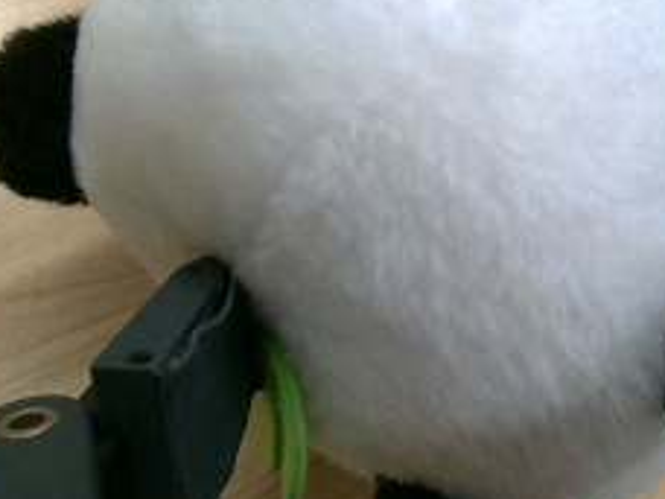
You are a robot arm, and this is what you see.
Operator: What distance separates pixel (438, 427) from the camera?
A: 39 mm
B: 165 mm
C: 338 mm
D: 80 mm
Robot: D
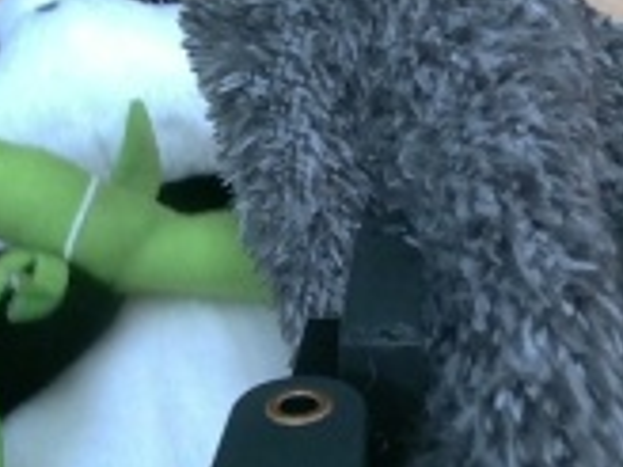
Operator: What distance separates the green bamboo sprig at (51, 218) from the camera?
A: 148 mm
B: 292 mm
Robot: A
